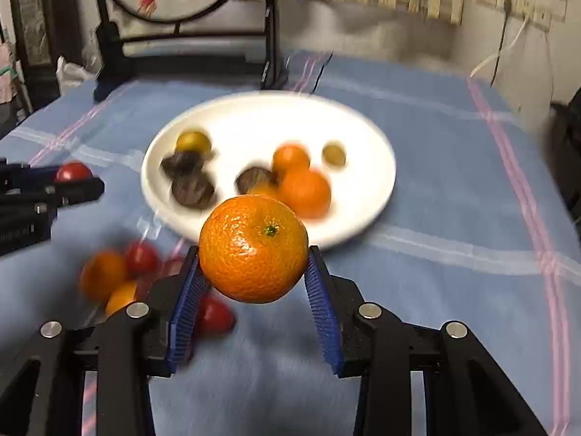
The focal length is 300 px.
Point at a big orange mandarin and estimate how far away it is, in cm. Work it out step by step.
Position in the image: (252, 238)
Edge pixels: (199, 248), (307, 248)
Size in pixels = 307 − 199 = 108 px
Actual size ≈ 4.0 cm
Distance = focal length × actual size ÷ size in pixels = 300 × 4.0 ÷ 108 = 11.1 cm
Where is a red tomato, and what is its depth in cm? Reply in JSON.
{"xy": [73, 170], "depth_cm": 18.6}
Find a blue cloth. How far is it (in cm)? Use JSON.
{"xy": [473, 238], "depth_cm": 22.7}
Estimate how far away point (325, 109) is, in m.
0.371
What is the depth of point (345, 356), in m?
0.061
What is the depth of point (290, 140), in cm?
36.2
